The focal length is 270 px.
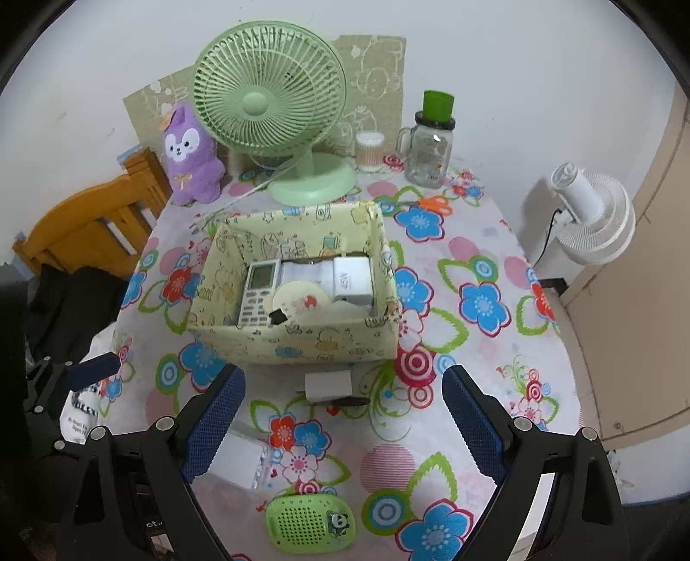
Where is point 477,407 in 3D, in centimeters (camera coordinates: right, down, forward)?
(4.6, 3.8, 7.7)

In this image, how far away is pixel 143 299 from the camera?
0.36m

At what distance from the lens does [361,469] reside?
22.9 cm

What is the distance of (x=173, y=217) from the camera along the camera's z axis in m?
0.47

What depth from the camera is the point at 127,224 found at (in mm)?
546

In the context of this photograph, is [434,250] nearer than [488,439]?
No

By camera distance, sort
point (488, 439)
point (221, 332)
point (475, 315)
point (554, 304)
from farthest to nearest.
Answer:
point (554, 304) > point (475, 315) > point (221, 332) > point (488, 439)

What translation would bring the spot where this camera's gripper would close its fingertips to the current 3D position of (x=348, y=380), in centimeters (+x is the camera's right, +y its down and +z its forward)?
(0.4, 4.5, 11.8)

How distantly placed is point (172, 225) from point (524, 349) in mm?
646

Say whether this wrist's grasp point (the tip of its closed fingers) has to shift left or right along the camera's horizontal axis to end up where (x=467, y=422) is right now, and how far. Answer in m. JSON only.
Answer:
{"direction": "right", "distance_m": 0.044}

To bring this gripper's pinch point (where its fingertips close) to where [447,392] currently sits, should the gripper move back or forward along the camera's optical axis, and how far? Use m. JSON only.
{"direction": "back", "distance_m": 0.026}

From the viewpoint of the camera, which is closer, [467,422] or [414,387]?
[467,422]

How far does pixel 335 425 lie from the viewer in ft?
0.84

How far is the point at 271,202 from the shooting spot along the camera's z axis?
1.495 ft

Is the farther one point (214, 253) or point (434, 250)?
point (434, 250)

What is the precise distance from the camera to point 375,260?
283 millimetres

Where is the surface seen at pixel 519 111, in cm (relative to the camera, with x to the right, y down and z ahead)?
(41.8, -43.6, 41.1)

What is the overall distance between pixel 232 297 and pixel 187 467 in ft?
0.87

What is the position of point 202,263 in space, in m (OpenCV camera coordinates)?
(-0.227, -0.051, 0.387)

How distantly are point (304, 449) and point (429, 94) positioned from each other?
0.52 metres

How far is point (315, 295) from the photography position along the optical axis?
12.31 inches

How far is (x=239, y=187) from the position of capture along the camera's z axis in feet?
1.62

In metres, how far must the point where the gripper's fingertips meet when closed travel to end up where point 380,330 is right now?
0.09

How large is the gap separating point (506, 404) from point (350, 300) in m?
0.23

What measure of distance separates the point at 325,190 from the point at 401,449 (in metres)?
0.41

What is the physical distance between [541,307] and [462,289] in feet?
0.44

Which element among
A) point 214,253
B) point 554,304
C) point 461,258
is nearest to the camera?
point 214,253
